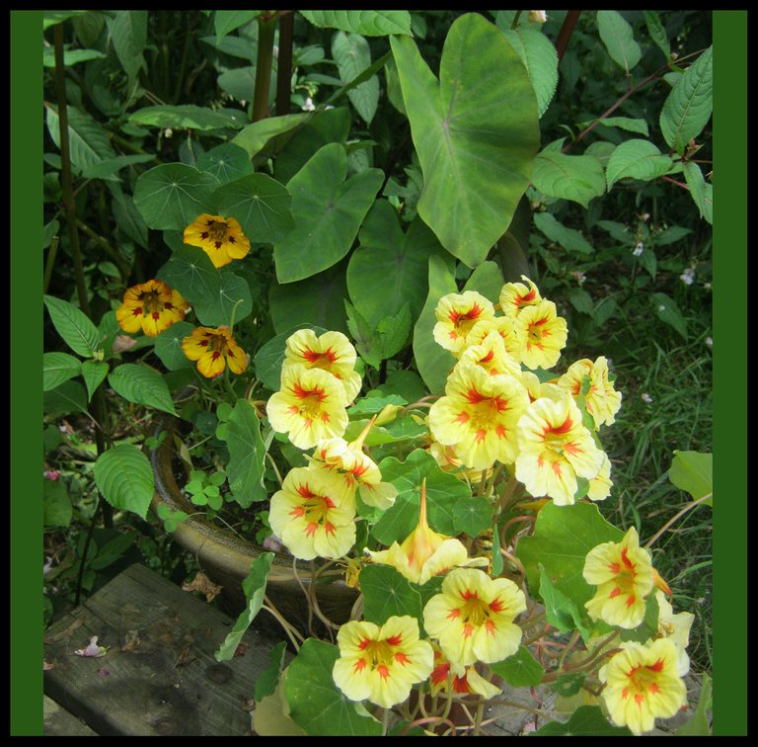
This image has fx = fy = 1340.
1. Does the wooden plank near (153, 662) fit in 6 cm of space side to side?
no
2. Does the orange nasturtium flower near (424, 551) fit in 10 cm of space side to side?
yes
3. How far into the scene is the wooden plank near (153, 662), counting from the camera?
approximately 84.9 cm
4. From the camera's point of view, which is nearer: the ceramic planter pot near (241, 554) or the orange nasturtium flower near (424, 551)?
the orange nasturtium flower
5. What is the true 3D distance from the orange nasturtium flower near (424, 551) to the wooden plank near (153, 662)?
approximately 25.2 cm
